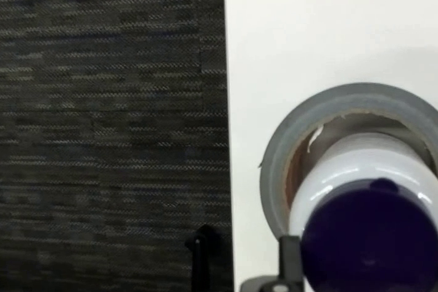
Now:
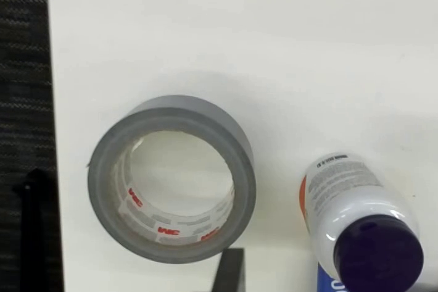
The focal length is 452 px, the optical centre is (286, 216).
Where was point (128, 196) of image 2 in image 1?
hidden
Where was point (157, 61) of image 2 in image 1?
[334, 47]
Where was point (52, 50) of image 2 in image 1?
[224, 52]
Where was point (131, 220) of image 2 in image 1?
hidden
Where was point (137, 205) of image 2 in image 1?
hidden
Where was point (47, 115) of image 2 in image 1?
[214, 174]
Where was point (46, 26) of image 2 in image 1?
[215, 94]
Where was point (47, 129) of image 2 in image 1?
[214, 187]
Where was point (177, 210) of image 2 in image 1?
hidden
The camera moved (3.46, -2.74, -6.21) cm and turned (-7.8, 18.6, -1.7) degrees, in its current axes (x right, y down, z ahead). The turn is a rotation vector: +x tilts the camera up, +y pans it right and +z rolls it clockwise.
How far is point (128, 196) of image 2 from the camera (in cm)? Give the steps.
In image 1: hidden, so can't triangulate
Depth by eye ≈ 30.9 cm
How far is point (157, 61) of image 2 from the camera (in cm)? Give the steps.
In image 1: (334, 47)
Lens distortion: small
Without the rotation = (334, 47) rotated by (7.8, -18.6, 1.7) degrees = (190, -32)
Parallax in y = -32 - 61 = -93 px
Pixels from centre = -32 - 216 = -248 px
Depth = (focal length × move down - pixels from centre × move ahead) / parallax = (452 × (-2.74) - (-248) × (-6.21)) / (-93) = (-1238.48 - 1540.08) / (-93) = -2778.56 / (-93) = 29.9 cm
